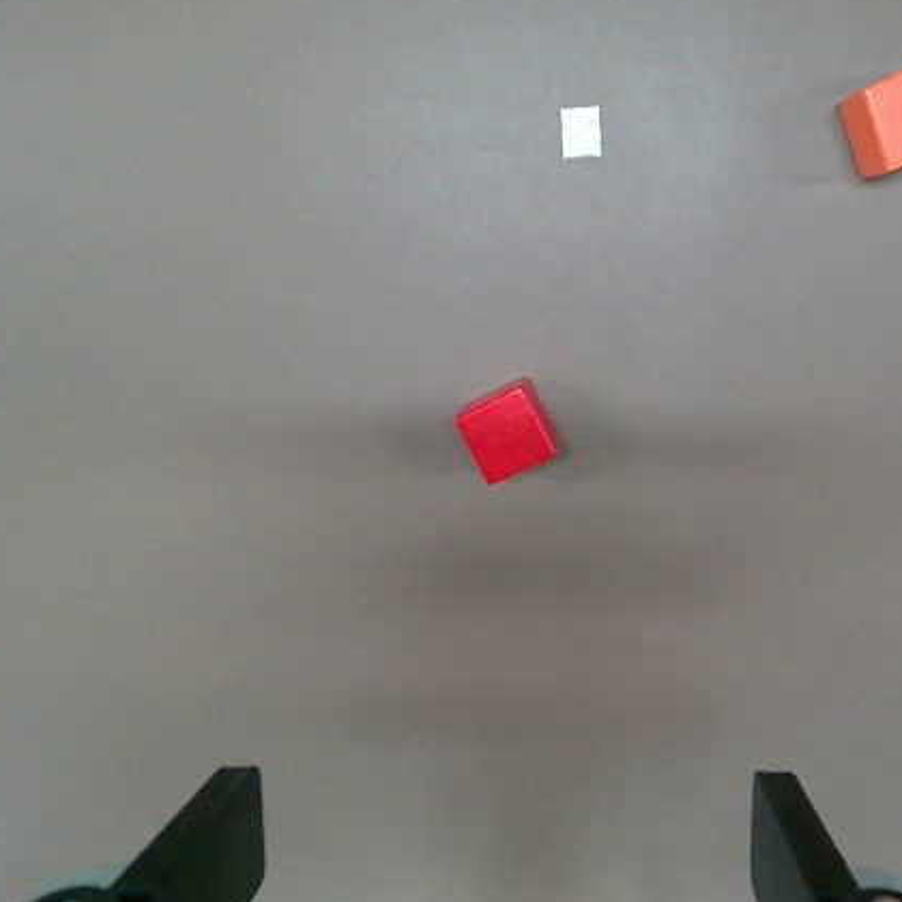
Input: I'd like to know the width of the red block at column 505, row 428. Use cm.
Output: 5.3 centimetres.
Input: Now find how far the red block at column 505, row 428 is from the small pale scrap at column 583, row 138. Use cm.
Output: 19.0 centimetres.
